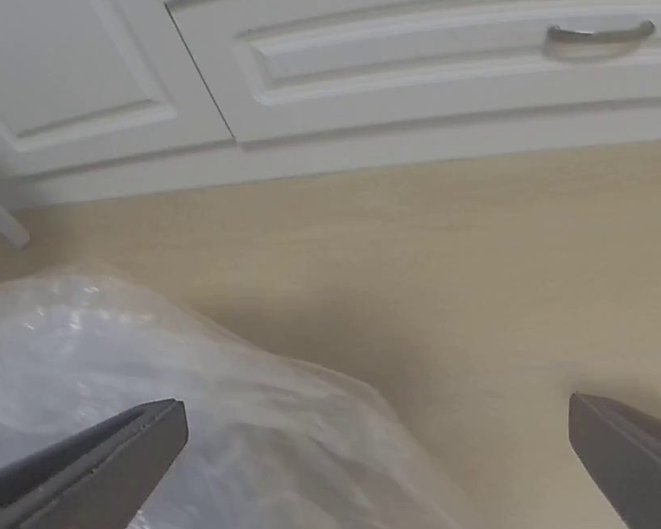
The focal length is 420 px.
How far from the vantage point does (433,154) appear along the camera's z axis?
0.479 m

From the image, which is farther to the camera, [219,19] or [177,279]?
[177,279]

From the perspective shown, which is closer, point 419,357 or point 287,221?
point 419,357

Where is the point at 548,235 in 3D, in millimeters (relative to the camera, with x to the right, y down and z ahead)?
(226, -25, 399)

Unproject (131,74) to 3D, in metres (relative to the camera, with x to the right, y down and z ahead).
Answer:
(-0.221, -0.198, 0.402)

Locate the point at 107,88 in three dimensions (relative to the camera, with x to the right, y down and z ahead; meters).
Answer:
(-0.260, -0.191, 0.422)

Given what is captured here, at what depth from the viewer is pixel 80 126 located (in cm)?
48.1

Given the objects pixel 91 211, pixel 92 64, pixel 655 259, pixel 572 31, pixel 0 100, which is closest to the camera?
pixel 572 31

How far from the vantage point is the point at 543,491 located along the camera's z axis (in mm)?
286

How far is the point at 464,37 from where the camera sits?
0.332 m

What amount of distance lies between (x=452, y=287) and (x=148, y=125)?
15.46 inches

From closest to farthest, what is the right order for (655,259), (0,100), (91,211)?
(655,259) < (0,100) < (91,211)

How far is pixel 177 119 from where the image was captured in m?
0.455

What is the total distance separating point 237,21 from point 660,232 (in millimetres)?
477

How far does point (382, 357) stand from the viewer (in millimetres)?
384

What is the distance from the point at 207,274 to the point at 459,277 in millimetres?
286

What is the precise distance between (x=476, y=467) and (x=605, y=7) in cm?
41.2

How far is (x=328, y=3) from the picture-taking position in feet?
1.047

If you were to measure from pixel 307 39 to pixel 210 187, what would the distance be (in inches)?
11.05

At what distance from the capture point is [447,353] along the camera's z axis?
1.210ft

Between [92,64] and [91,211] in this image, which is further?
[91,211]

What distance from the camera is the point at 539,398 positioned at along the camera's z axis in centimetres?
32.4

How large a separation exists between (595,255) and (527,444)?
0.197 metres
